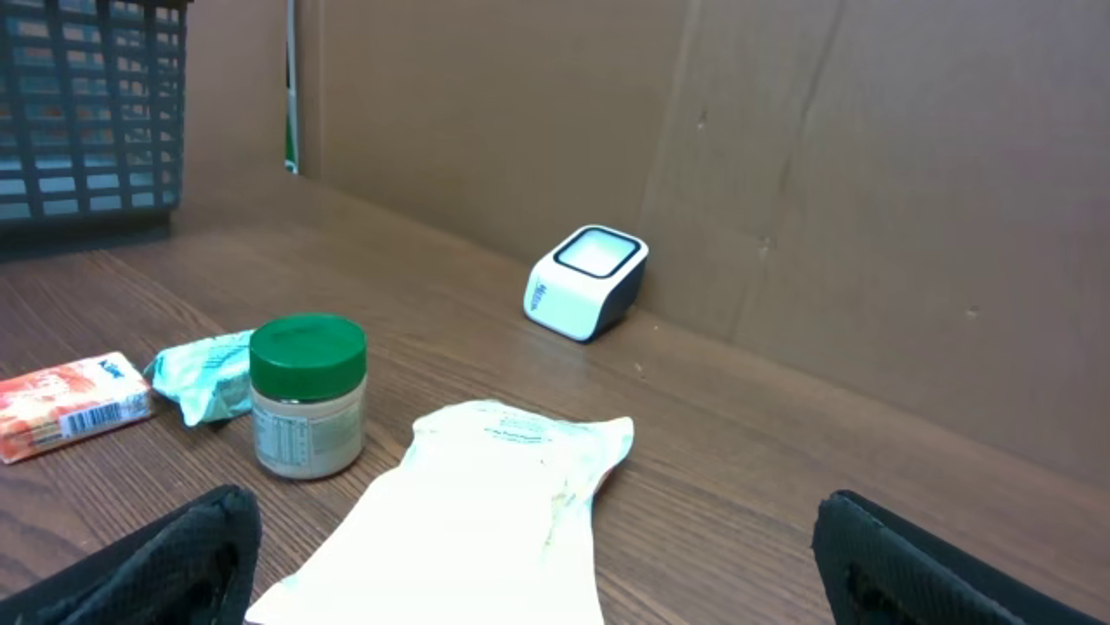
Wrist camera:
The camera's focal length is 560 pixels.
Input: For the white pouch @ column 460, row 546, the stationary target, which direction must the orange Kleenex tissue pack be moved horizontally in the image?
Output: Right.
Input: Does the white barcode scanner measure under 80 mm across?
Output: No.
Input: The white barcode scanner is fixed in place. Closer to the camera or farther from it: which way does the orange Kleenex tissue pack have to go to reach it?
Output: Farther.
Input: Seen in the photo, is the orange Kleenex tissue pack positioned left or right of the green lid?
Output: Left.
Input: To reach where the green lid sits, must the white barcode scanner move closer to the camera or farther from the camera?
Output: Closer.
